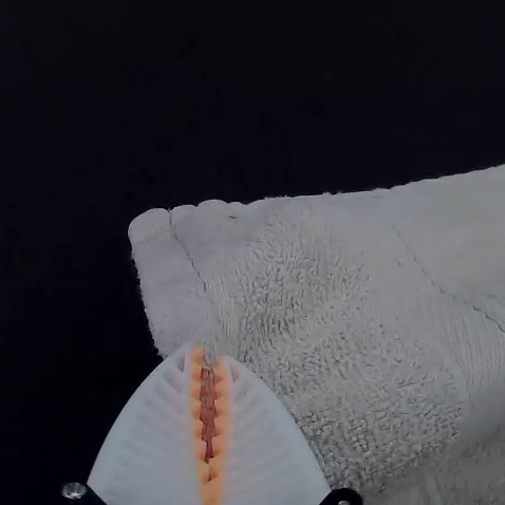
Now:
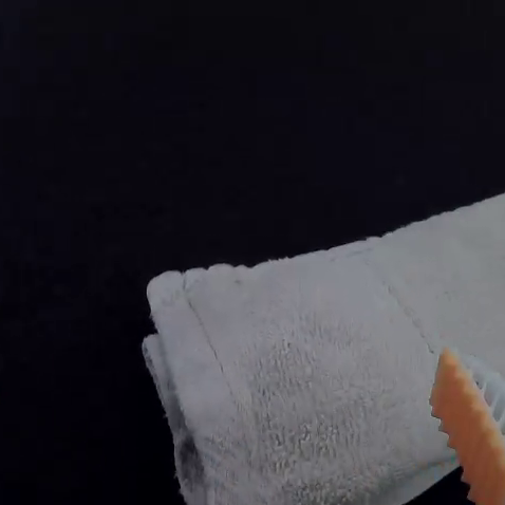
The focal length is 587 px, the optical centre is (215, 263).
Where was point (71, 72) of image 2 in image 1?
[76, 183]
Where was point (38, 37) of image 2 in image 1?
[31, 127]
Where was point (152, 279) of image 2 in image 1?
moved
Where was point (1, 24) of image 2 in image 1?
out of view
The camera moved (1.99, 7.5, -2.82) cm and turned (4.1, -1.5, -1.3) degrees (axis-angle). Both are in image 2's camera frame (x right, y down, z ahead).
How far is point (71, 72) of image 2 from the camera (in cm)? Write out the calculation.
In image 1: (76, 183)
Lens distortion: too large to triangulate
Estimated depth ≈ 26.0 cm
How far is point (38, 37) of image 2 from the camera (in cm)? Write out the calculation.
In image 1: (31, 127)
Lens distortion: too large to triangulate
Estimated depth ≈ 27.3 cm
